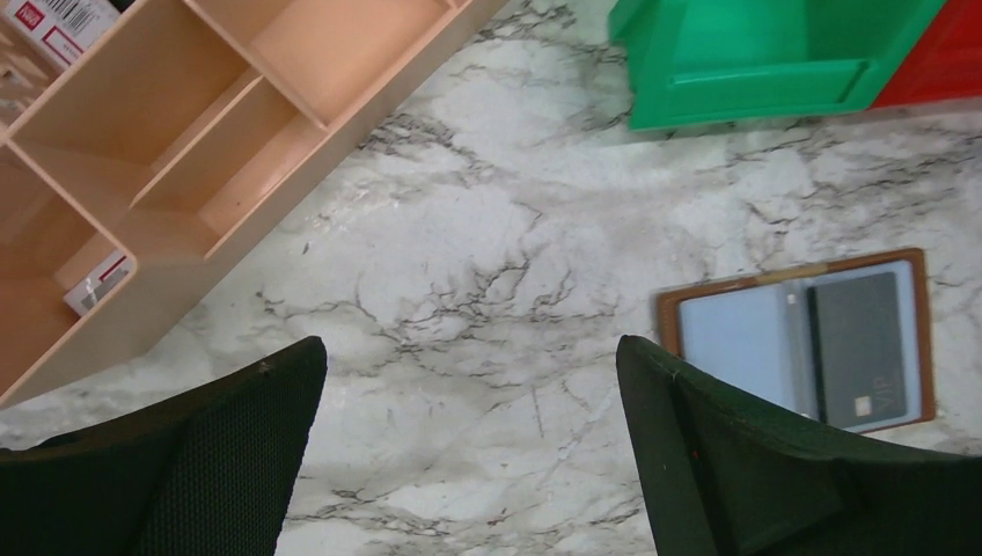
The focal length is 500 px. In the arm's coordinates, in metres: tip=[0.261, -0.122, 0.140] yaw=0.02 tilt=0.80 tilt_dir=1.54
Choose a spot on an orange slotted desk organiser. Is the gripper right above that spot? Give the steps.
Orange slotted desk organiser: pixel (185, 162)
Spot straight below the gripper: (467, 301)
Gap right in the picture ≈ -0.119 m
Gap up in the picture ≈ 0.065 m
Picture right, in the arm's axes = (cos(yaw), sin(yaw)) = (cos(0.02), sin(0.02)) = (1.000, 0.020)
Picture up, in the arm's axes = (-sin(yaw), cos(yaw)) = (-0.020, 1.000)
Move = gap right × picture right + gap up × picture up = -0.119 × (1.000, 0.020) + 0.065 × (-0.020, 1.000) = (-0.120, 0.063) m
Target = tip + move = (0.261, -0.122) + (-0.120, 0.063) = (0.141, -0.059) m
Distance to move = √((-0.120)² + 0.063²) = 0.136 m
Lined up (within 0.02 m)? 0.136 ≥ 0.02, so no
